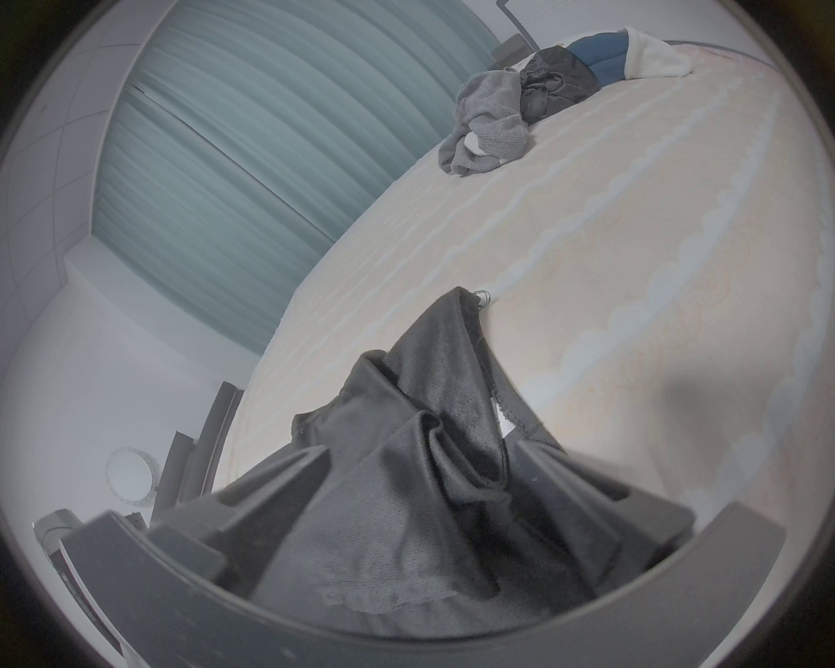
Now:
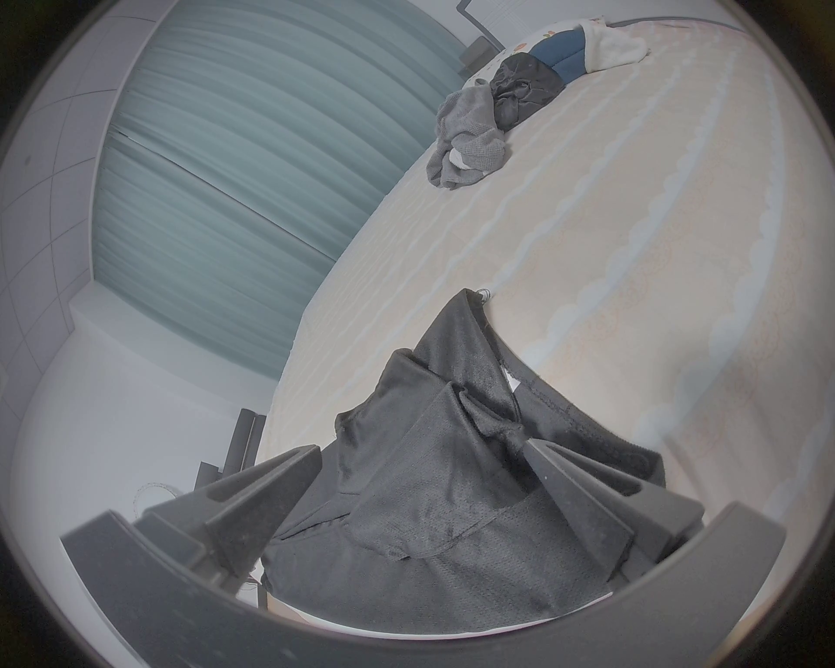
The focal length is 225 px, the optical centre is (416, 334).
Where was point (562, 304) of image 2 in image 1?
[586, 327]
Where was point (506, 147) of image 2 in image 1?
[530, 137]
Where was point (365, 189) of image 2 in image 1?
[375, 173]
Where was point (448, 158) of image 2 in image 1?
[463, 142]
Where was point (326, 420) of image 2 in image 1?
[291, 414]
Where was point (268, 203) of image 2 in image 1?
[273, 174]
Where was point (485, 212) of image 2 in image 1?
[496, 202]
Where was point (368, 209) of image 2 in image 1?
[375, 193]
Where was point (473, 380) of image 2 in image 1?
[453, 412]
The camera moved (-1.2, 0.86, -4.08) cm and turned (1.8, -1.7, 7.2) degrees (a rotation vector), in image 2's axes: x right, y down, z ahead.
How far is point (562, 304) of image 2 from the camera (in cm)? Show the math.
In image 1: (586, 327)
Lens distortion: too large to triangulate
Depth ≈ 13.0 cm
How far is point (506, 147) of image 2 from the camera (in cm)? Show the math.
In image 1: (530, 137)
Lens distortion: too large to triangulate
Depth ≈ 28.5 cm
